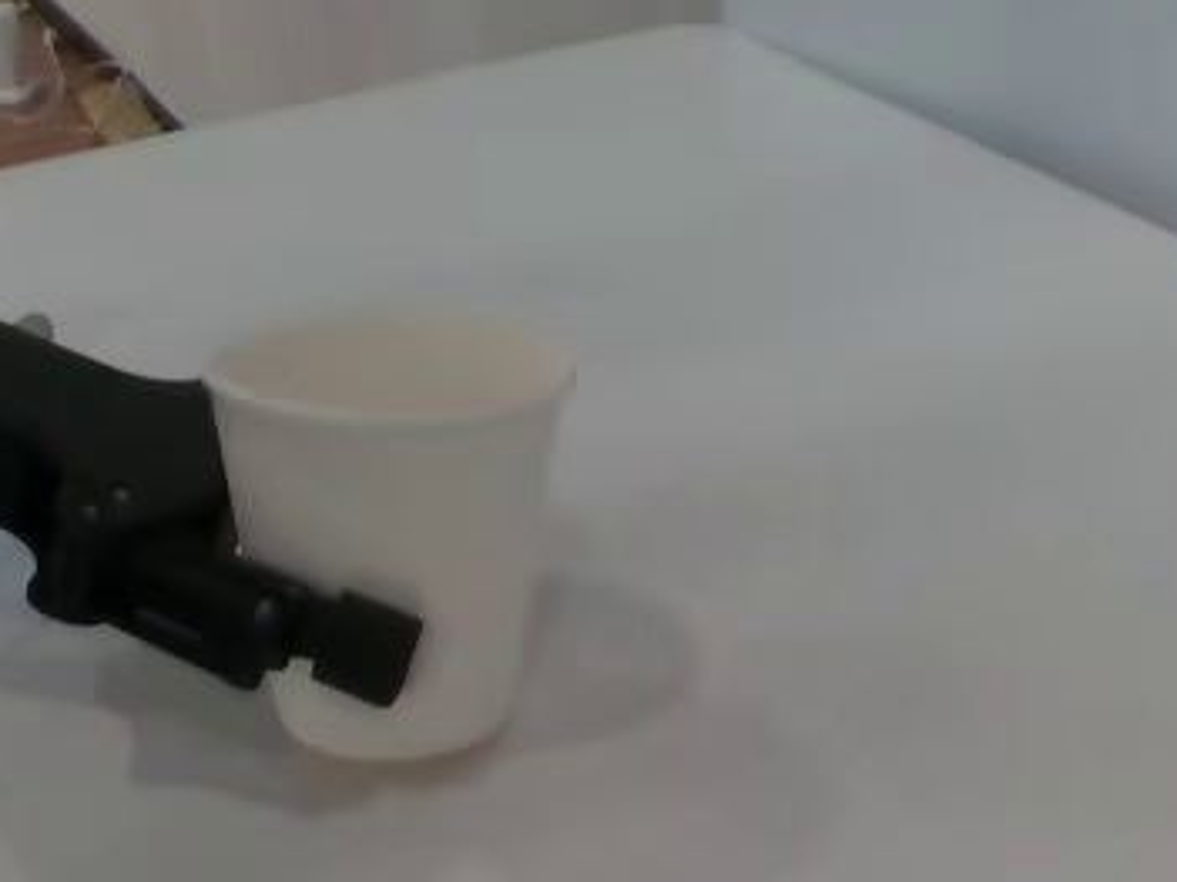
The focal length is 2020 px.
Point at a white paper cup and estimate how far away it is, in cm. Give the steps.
Location: (387, 437)
Edge pixels: (243, 538), (541, 538)
Size in the image = 541 - 243 = 298 px
True size: about 6.2 cm
Depth = focal length * true size / size in the image = 2020 * 6.2 / 298 = 42.0 cm
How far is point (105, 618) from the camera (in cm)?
42.0
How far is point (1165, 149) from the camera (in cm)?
67.8
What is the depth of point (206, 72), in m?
2.102
